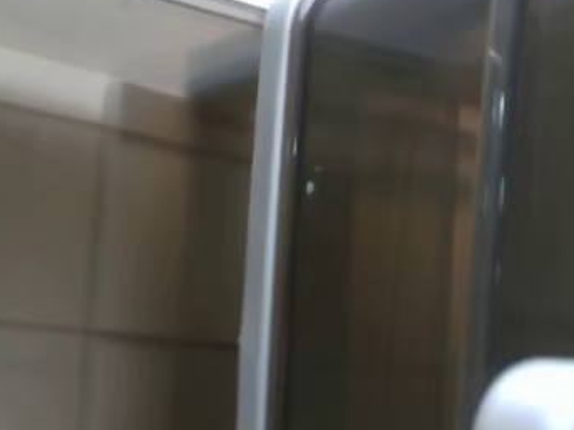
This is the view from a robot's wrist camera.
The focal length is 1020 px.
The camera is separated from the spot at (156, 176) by 33.1cm.
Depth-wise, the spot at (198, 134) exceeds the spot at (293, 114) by 9.8cm.
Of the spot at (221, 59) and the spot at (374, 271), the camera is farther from the spot at (221, 59).
